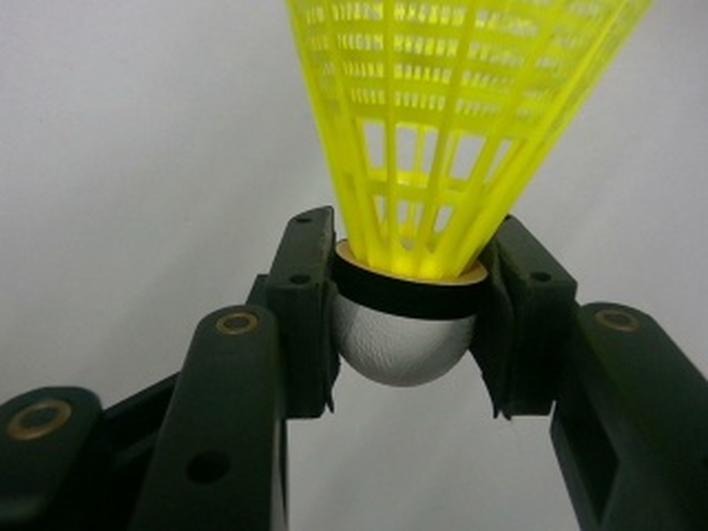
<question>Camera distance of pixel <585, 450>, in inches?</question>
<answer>Its depth is about 2.9 in.</answer>
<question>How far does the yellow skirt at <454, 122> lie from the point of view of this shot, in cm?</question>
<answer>About 7.2 cm from the camera.</answer>
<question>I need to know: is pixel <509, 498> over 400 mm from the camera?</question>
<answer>No</answer>
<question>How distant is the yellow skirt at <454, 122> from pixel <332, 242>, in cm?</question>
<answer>3.8 cm</answer>
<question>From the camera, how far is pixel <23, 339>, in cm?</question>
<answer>The depth is 17.3 cm.</answer>
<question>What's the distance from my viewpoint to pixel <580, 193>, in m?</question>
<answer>That's 0.198 m.</answer>
